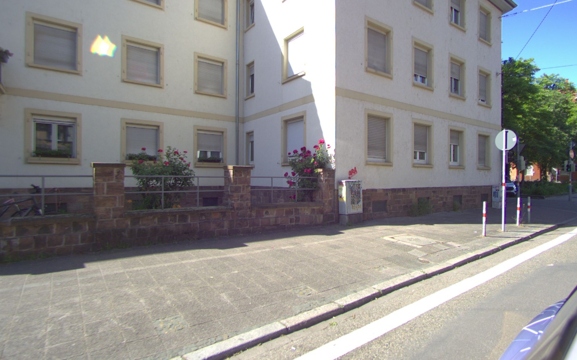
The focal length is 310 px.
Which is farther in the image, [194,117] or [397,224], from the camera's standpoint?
[194,117]

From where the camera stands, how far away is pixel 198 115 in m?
13.1

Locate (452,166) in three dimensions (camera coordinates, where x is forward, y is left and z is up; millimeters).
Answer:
(13539, -6986, 564)

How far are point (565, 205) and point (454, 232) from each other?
16169mm

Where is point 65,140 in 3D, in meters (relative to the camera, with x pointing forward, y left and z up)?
(10.74, 7.75, 1.33)

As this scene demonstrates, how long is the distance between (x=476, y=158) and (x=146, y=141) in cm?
1469

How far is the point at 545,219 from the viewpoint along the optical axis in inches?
475

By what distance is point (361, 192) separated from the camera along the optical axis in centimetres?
963

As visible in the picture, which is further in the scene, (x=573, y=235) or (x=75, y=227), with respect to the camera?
(x=573, y=235)

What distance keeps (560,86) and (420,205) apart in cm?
5148

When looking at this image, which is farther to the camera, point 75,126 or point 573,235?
point 75,126

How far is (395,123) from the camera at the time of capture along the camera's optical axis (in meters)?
11.2

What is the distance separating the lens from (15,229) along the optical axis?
519cm

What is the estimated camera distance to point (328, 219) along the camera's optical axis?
30.6ft

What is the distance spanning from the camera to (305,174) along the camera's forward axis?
374 inches

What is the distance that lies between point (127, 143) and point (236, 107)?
4.84 meters

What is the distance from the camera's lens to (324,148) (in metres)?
9.98

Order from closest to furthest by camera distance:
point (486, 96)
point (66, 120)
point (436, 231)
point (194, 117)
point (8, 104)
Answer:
point (436, 231) → point (8, 104) → point (66, 120) → point (194, 117) → point (486, 96)

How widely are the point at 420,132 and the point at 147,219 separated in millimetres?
10426

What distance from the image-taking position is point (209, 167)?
13451mm

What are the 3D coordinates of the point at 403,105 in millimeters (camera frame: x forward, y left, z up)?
(11503, -4193, 2648)

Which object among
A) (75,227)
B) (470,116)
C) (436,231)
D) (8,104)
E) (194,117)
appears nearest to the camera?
(75,227)

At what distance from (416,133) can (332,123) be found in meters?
4.50
